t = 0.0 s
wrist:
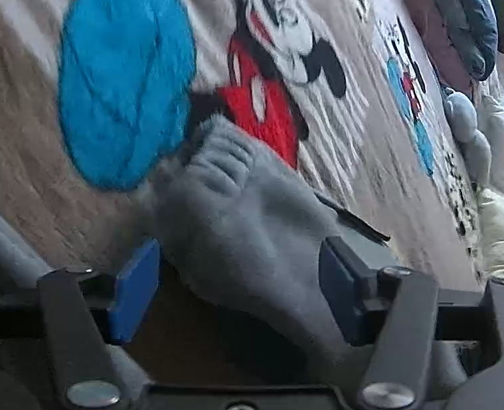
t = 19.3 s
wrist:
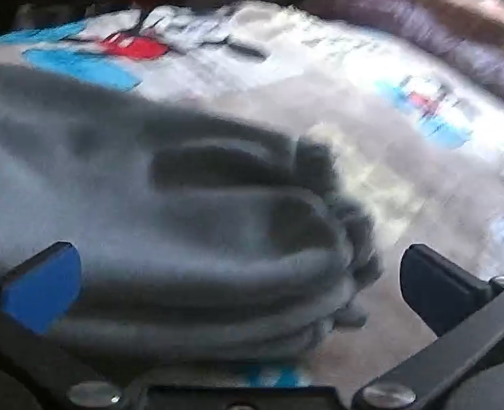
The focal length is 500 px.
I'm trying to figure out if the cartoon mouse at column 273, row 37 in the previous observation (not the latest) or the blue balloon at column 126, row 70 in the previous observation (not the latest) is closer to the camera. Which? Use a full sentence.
Measured from the camera, the closer of the cartoon mouse at column 273, row 37 in the previous observation (not the latest) and the blue balloon at column 126, row 70 in the previous observation (not the latest) is the blue balloon.
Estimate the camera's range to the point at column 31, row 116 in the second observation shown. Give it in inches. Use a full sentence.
The distance between the lens and the point at column 31, row 116 in the second observation shown is 10 inches.
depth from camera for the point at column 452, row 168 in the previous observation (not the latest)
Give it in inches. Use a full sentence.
The point at column 452, row 168 in the previous observation (not the latest) lies at roughly 37 inches from the camera.
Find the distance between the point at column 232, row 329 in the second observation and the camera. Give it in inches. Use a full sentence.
The distance from the camera to the point at column 232, row 329 in the second observation is 8 inches.
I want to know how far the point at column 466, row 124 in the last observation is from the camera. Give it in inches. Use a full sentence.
The z-distance from the camera to the point at column 466, row 124 in the last observation is 34 inches.
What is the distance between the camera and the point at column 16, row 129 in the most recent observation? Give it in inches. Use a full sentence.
Seen from the camera, the point at column 16, row 129 in the most recent observation lies at a depth of 10 inches.
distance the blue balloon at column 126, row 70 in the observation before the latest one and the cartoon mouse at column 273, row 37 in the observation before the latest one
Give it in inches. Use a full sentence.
The blue balloon at column 126, row 70 in the observation before the latest one and the cartoon mouse at column 273, row 37 in the observation before the latest one are 7 inches apart.
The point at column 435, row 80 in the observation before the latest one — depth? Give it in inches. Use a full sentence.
The z-distance from the camera to the point at column 435, row 80 in the observation before the latest one is 46 inches.
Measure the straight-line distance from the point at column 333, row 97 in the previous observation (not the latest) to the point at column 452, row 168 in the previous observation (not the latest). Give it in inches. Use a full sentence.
The point at column 333, row 97 in the previous observation (not the latest) and the point at column 452, row 168 in the previous observation (not the latest) sit about 25 inches from each other.
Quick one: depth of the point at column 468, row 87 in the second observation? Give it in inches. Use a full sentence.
Along the camera's viewing axis, the point at column 468, row 87 in the second observation is 46 inches out.
